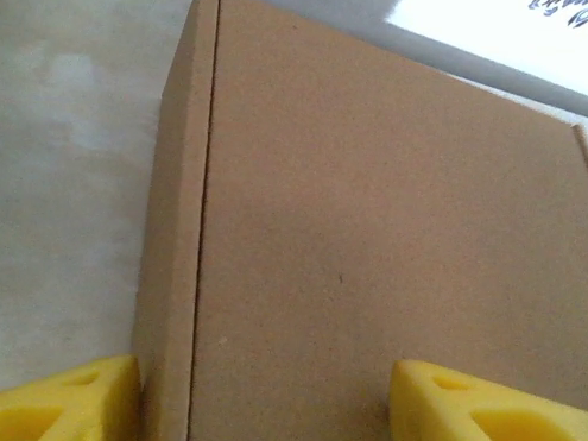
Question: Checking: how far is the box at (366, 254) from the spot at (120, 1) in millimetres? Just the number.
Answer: 137

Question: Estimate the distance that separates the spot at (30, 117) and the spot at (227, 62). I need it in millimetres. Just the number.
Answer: 67

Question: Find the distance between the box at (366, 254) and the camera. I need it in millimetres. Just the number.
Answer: 110

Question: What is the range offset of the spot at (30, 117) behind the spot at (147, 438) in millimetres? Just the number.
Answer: 56

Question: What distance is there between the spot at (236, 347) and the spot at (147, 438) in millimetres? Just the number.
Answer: 21

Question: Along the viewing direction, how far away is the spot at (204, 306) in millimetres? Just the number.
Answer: 86

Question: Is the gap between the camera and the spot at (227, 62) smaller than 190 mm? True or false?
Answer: true

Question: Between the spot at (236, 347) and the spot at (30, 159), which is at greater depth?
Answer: spot at (30, 159)

